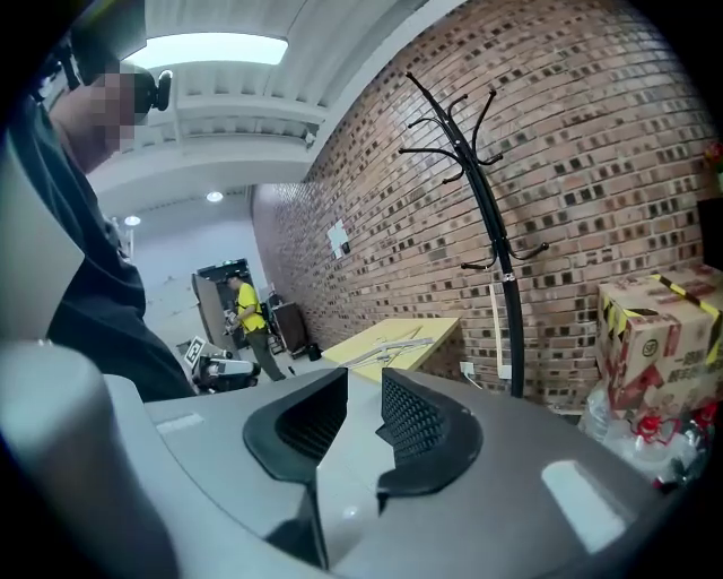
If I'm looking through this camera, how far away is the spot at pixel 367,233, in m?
1.286 m.
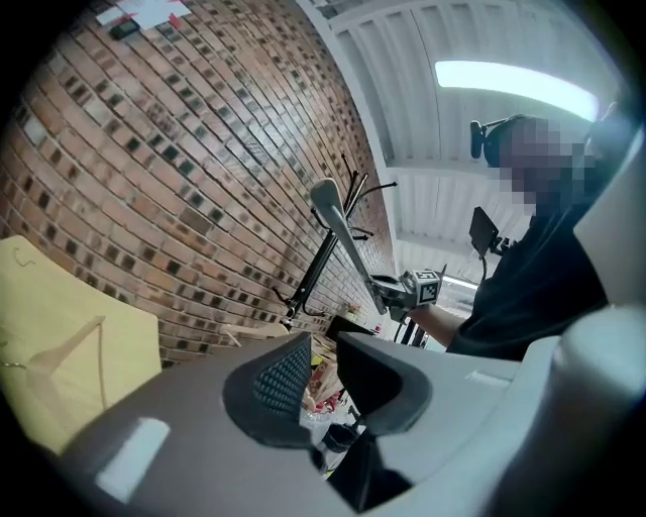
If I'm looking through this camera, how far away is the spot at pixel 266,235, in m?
0.683 m.
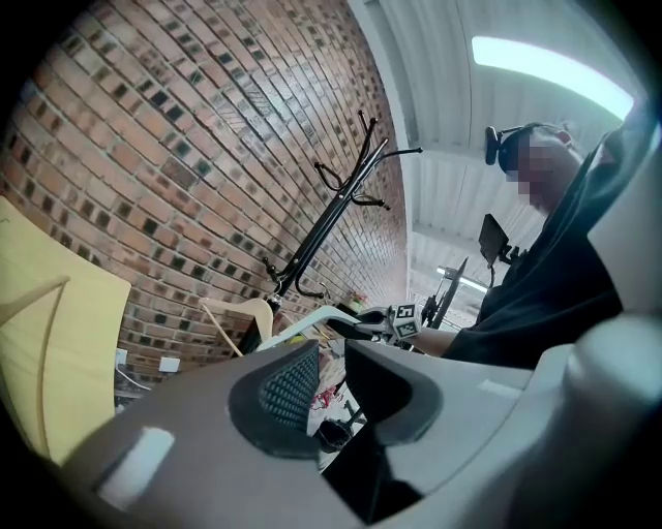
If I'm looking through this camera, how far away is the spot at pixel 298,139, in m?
0.554 m.
